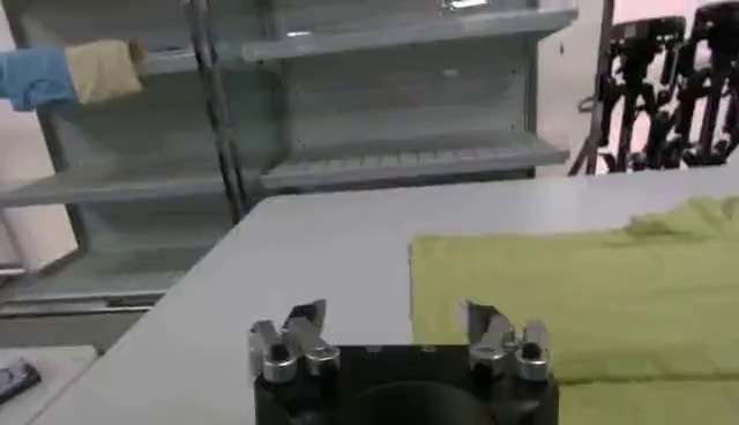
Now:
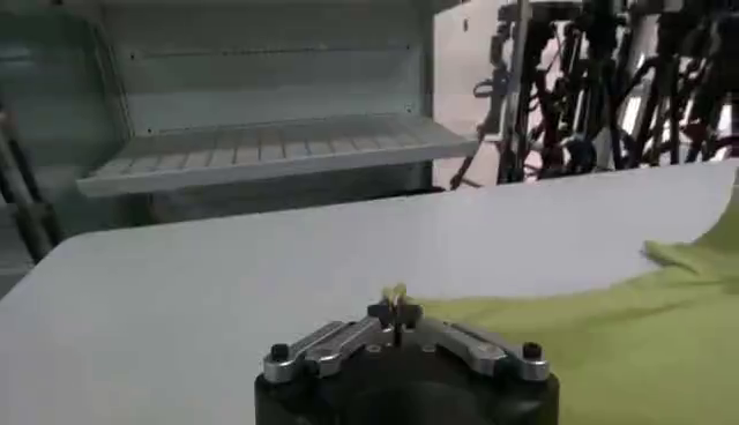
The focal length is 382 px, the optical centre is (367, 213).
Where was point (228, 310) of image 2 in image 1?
[348, 229]
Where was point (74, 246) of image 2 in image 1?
[266, 206]
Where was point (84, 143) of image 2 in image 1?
[265, 153]
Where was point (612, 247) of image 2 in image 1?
[614, 212]
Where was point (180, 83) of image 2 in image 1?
[327, 110]
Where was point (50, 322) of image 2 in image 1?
[263, 229]
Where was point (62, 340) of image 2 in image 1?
[270, 235]
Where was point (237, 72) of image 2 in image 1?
[368, 100]
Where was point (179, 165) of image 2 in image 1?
[323, 168]
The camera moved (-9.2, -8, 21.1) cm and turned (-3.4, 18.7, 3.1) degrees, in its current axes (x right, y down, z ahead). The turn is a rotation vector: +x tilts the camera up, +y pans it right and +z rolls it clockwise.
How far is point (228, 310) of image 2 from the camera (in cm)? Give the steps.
Match in image 1: (348, 229)
Lens distortion: small
Corrected for the turn = (348, 229) rotated by (3.4, -18.7, -3.1) degrees = (217, 211)
Disparity in y = 211 - 310 = -99 px
Pixels from centre = 211 - 213 = -2 px
Depth = (focal length × move down - pixels from centre × move ahead) / disparity = (382 × (-8) - (-2) × 21.1) / (-99) = (-3056 - (-42.2)) / (-99) = -3013.8 / (-99) = 30.4 cm
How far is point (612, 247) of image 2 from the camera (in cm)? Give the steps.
Match in image 1: (614, 212)
Lens distortion: small
Corrected for the turn = (614, 212) rotated by (3.4, -18.7, -3.1) degrees = (463, 182)
Disparity in x = 463 - 612 = -149 px
Pixels from centre = 463 - 367 = 96 px
Depth = (focal length × move right - pixels from centre × move ahead) / disparity = (382 × (-9.2) - 96 × 21.1) / (-149) = (-3514.4 - 2025.6) / (-149) = -5540 / (-149) = 37.2 cm
